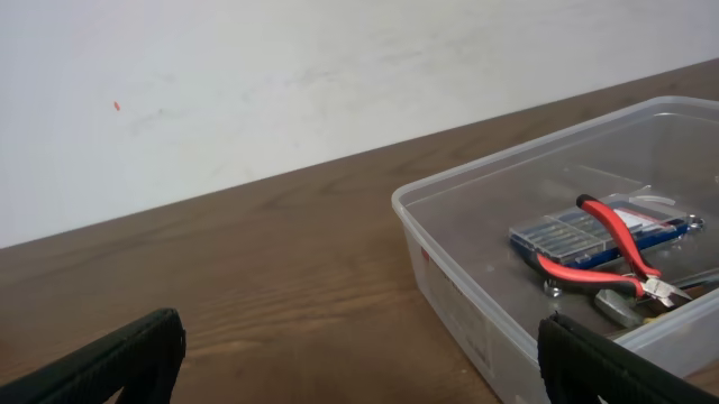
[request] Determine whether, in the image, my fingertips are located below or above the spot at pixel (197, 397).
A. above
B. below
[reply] A.
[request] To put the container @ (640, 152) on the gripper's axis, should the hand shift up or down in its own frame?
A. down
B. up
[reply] A.
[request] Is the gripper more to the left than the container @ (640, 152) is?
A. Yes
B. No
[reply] A.
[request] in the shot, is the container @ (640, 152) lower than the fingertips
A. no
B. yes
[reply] A.
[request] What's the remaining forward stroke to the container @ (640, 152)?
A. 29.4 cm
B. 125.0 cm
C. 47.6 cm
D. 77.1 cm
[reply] A.
